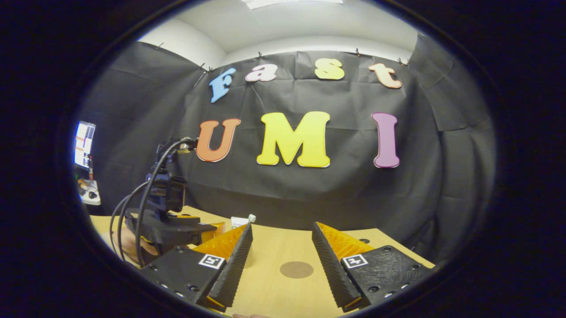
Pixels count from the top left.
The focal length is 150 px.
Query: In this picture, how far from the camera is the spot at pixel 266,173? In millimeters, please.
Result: about 690 mm
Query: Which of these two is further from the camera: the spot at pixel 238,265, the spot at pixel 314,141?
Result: the spot at pixel 314,141
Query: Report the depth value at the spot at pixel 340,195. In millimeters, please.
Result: about 586 mm
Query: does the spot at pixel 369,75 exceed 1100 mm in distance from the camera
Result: no
